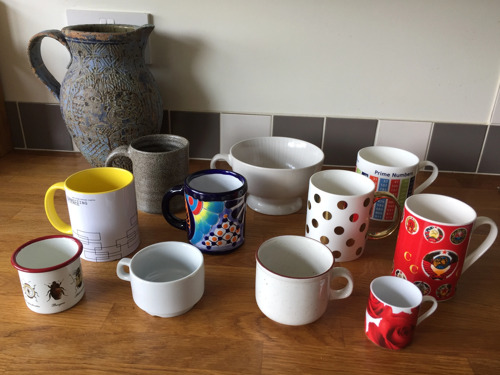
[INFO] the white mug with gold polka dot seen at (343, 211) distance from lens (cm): 72.7
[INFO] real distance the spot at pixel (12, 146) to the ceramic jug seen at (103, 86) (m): 0.294
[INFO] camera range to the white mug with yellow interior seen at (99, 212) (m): 0.715
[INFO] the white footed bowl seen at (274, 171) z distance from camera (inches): 31.6
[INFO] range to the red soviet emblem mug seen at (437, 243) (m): 0.662
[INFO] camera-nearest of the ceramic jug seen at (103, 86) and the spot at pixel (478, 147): ceramic jug seen at (103, 86)
